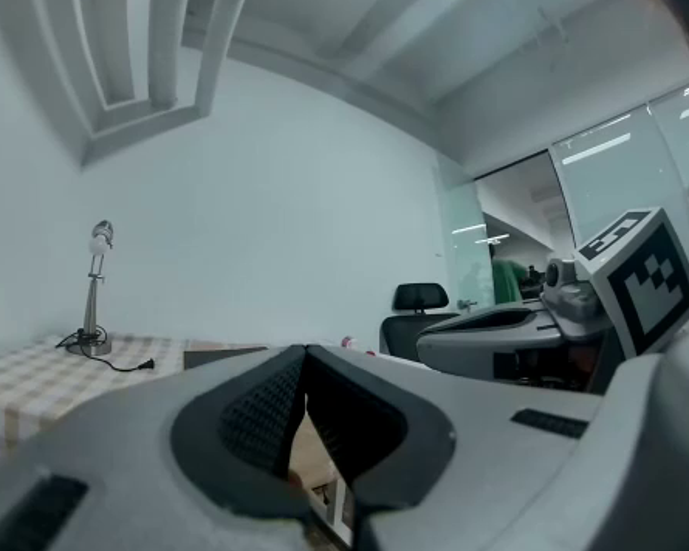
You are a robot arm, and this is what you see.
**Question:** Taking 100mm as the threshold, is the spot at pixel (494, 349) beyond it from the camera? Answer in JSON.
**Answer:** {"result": true}

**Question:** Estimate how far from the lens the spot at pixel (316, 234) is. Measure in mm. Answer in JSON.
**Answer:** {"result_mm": 1266}

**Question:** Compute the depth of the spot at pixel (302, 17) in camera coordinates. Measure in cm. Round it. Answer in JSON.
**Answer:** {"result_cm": 131}

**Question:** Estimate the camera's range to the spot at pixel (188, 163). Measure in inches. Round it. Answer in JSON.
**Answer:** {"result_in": 34}

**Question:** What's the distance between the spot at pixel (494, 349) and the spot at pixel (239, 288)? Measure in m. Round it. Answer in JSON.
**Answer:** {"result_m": 1.02}

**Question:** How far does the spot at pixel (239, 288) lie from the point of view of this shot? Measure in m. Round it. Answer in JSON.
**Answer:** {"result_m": 0.99}

